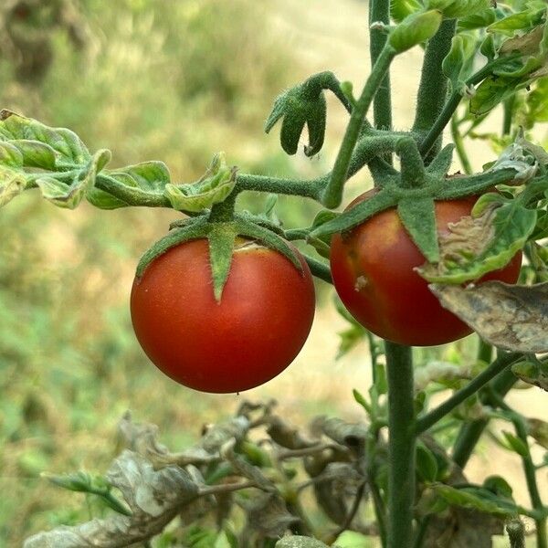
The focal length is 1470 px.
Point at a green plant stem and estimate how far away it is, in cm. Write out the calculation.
Pixel: (401, 445)
Endpoints: (399, 344), (401, 547)
Size in the image = sqrt((401 - 399)^2 + (547 - 344)^2) = 203 px
Real size ≈ 6.1 cm
Depth = focal length * real size / size in the image = 1470 * 6.1 / 203 = 44.2 cm
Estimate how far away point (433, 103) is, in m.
0.414
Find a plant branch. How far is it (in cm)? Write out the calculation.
Pixel: (356, 128)
Endpoints: (327, 206), (387, 44)
Size in the image = sqrt((387 - 327)^2 + (206 - 44)^2) = 173 px
Real size ≈ 4.2 cm
Depth = focal length * real size / size in the image = 1470 * 4.2 / 173 = 35.7 cm
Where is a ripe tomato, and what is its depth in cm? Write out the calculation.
Pixel: (396, 280)
Endpoints: (332, 240), (471, 330)
Size in the image = sqrt((471 - 332)^2 + (330 - 240)^2) = 166 px
Real size ≈ 4.3 cm
Depth = focal length * real size / size in the image = 1470 * 4.3 / 166 = 38.1 cm
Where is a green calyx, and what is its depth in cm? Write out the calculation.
Pixel: (416, 195)
Endpoints: (309, 236), (515, 168)
Size in the image = sqrt((515 - 309)^2 + (236 - 168)^2) = 217 px
Real size ≈ 5.6 cm
Depth = focal length * real size / size in the image = 1470 * 5.6 / 217 = 37.9 cm
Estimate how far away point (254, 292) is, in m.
0.398
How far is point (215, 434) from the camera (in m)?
0.517
